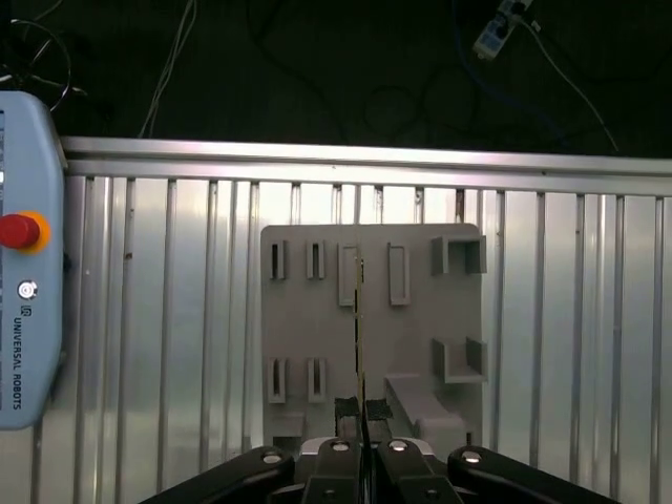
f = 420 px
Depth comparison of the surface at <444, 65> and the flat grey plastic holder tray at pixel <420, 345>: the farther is the surface at <444, 65>.
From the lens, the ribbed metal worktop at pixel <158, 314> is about 0.398m away.
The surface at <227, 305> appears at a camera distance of 0.399m.
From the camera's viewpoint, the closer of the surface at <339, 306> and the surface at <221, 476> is the surface at <221, 476>.
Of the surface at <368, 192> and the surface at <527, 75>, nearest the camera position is the surface at <368, 192>.
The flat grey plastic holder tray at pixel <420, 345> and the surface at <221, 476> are 0.314m apart.
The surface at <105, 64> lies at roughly 1.236m from the camera.
